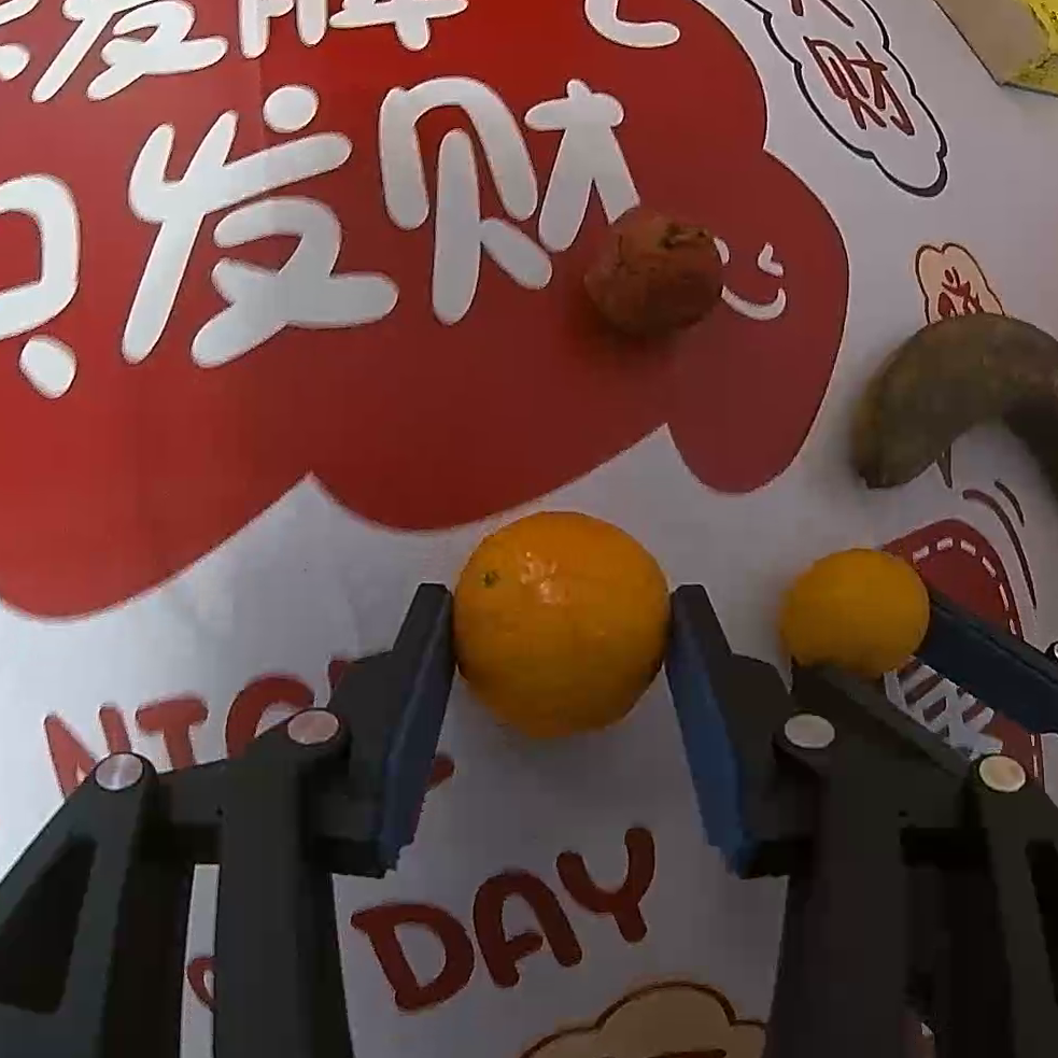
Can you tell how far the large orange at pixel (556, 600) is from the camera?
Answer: Approx. 10.3 cm.
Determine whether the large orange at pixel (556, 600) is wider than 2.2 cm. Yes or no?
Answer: Yes.
